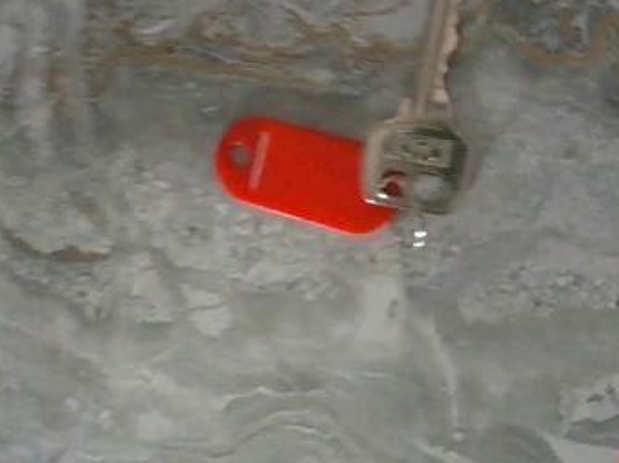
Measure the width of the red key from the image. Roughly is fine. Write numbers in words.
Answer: Twenty-two millimetres
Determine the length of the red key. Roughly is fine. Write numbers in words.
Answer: Thirty-nine millimetres
